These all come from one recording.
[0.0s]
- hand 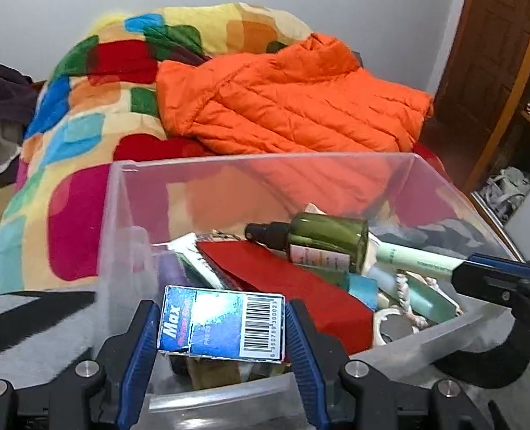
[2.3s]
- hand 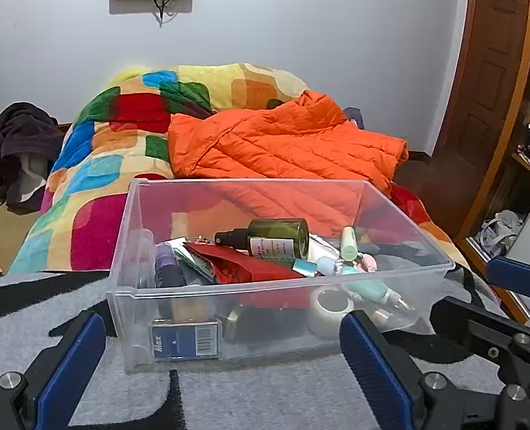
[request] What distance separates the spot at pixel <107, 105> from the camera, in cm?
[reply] 71.2
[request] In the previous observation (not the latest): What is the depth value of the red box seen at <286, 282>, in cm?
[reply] 18.6
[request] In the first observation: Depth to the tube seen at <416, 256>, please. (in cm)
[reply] 18.9
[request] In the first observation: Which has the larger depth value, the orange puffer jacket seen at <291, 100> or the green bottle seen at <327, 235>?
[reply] orange puffer jacket
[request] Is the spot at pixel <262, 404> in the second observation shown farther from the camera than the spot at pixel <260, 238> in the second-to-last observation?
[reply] no
